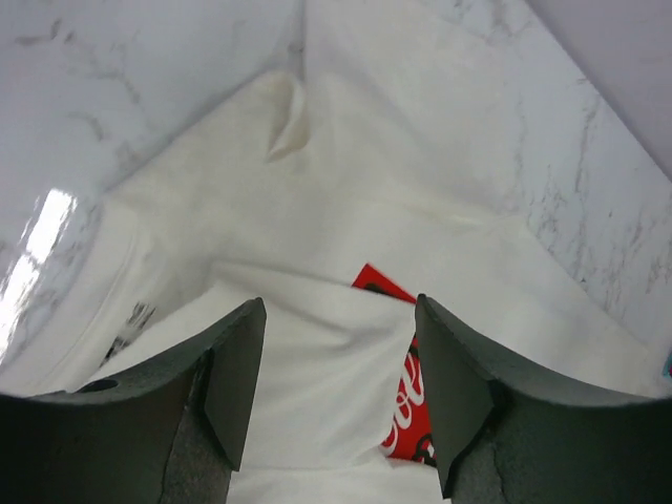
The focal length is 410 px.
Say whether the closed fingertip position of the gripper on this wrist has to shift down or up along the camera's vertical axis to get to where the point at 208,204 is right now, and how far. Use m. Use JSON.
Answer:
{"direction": "up", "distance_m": 0.050}

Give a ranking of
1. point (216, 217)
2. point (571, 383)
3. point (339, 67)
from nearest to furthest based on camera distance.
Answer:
1. point (571, 383)
2. point (216, 217)
3. point (339, 67)

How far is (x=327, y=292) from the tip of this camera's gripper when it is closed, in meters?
0.17

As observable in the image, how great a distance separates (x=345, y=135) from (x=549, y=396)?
0.855 ft

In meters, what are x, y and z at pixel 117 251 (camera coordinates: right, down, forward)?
(-0.134, -0.001, 0.244)

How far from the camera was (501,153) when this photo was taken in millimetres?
375

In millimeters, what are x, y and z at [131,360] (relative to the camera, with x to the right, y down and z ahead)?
(-132, 67, 257)

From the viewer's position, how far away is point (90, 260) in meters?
0.24

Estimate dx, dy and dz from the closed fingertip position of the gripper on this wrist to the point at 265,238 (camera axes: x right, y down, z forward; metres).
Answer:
(-0.051, -0.029, 0.136)

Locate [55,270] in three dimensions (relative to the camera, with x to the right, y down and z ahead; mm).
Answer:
(-163, 9, 231)

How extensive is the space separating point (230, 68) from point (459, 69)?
0.617 feet

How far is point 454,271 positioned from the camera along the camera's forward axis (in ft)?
1.23

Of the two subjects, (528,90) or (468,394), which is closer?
(468,394)

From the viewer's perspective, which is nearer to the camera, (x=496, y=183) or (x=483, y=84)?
(x=483, y=84)

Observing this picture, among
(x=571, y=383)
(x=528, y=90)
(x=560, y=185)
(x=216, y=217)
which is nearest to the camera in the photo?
(x=571, y=383)

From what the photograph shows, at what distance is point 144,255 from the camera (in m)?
0.25

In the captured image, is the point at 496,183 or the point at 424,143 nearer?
the point at 424,143

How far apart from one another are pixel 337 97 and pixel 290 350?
0.617 ft

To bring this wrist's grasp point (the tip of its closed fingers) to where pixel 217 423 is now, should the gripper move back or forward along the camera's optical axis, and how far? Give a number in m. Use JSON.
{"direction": "back", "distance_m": 0.058}

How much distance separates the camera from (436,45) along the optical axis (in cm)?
32.1

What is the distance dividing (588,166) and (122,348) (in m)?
0.47

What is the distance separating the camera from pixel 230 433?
0.336 ft

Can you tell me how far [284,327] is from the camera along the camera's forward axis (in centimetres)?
30.4

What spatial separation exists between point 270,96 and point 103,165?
10.9 cm

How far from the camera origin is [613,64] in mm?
388

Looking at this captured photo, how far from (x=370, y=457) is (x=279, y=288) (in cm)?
18.9

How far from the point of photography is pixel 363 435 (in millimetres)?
359
